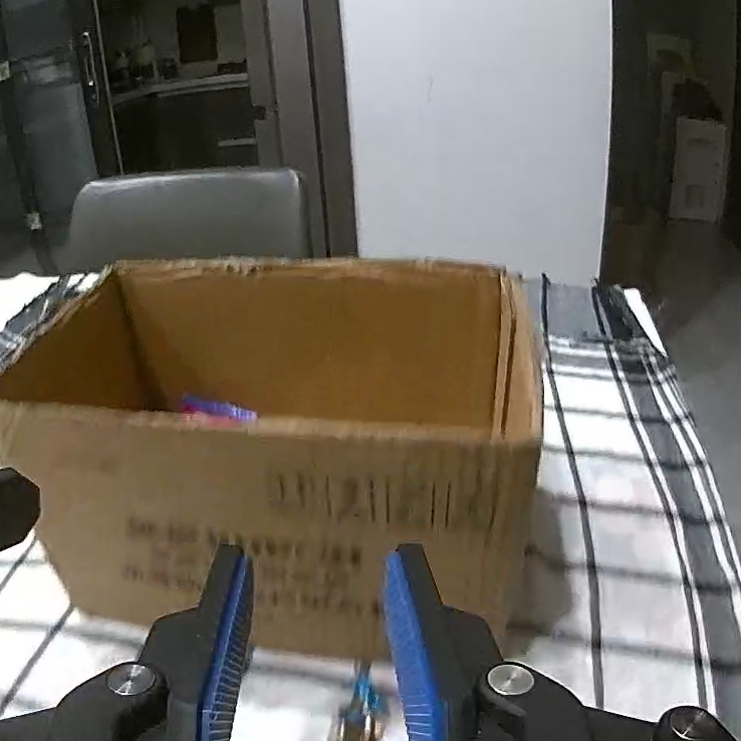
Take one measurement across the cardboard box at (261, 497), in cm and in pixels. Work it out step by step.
Actual size ≈ 20.3 cm
Opposite edges: (261, 261), (261, 645)
Size in the image = 645 − 261 = 384 px
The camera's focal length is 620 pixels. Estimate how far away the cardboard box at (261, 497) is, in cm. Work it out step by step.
Depth = focal length × actual size / size in the image = 620 × 20.3 / 384 = 32.8 cm
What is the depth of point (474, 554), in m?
0.22
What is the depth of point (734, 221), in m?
2.65
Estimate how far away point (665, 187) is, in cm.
292.0
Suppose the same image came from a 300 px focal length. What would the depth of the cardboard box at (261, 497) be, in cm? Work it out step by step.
Depth = focal length × actual size / size in the image = 300 × 20.3 / 384 = 15.9 cm
